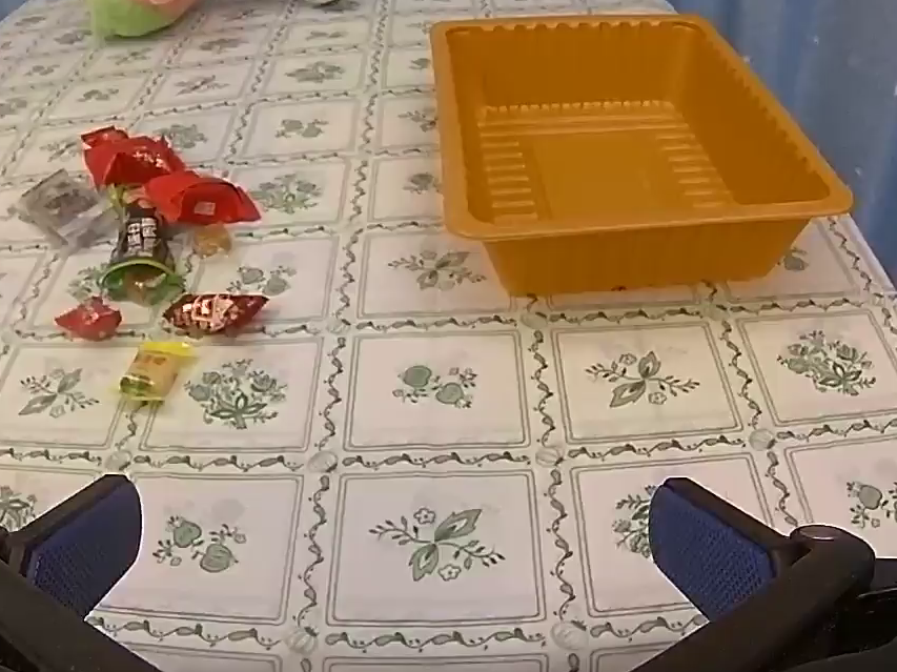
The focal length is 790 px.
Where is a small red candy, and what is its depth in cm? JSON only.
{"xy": [206, 314], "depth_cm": 40.9}
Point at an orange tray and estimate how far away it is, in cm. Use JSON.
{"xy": [609, 154], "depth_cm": 51.7}
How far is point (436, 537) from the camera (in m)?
0.310
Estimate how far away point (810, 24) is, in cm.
90.8
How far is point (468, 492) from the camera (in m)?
0.327
